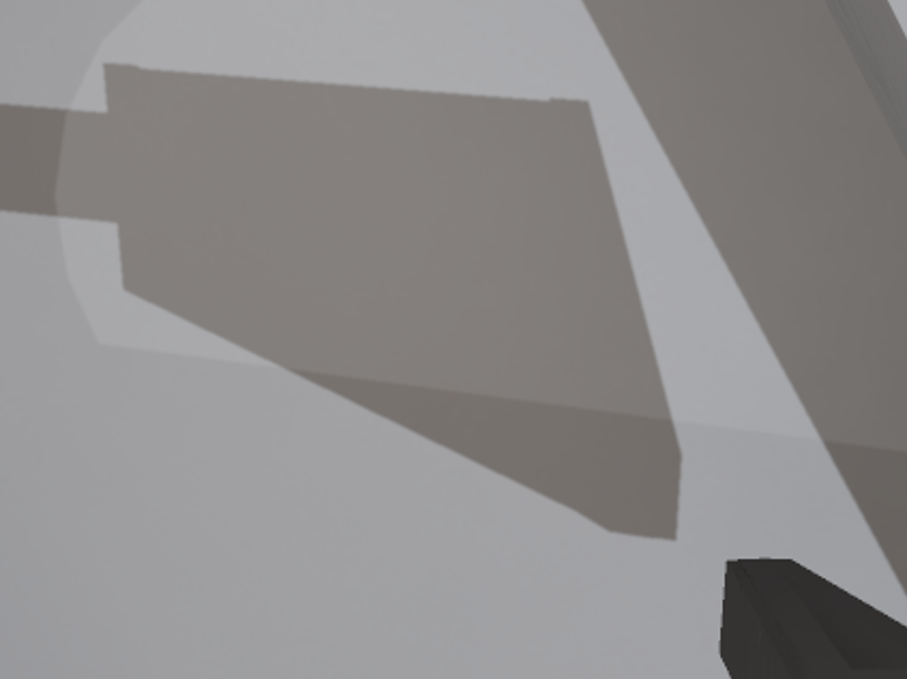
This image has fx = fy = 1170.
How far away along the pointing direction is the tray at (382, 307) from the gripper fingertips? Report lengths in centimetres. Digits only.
1.8
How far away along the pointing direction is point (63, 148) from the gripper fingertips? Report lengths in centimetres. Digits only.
2.4
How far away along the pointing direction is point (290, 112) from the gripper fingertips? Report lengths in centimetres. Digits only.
2.0
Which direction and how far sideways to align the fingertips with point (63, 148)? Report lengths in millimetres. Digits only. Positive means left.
21
